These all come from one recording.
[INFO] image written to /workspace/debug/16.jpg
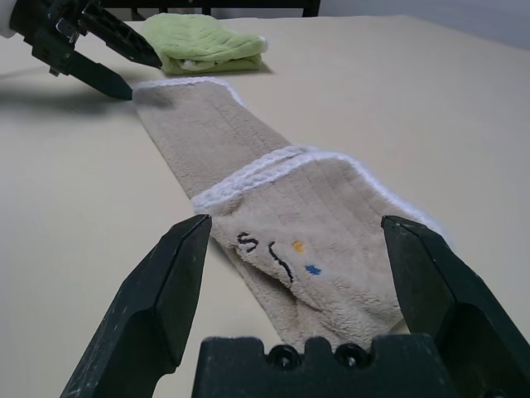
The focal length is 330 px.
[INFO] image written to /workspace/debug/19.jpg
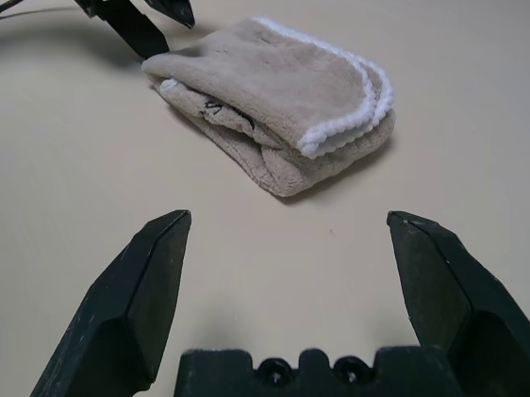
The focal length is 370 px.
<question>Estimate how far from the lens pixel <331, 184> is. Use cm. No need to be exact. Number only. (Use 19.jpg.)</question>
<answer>23</answer>
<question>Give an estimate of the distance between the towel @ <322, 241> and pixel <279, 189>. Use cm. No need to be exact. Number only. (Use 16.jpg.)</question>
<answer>5</answer>
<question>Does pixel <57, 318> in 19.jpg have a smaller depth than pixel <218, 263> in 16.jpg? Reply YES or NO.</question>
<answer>YES</answer>
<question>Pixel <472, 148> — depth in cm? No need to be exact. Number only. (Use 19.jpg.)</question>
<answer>28</answer>
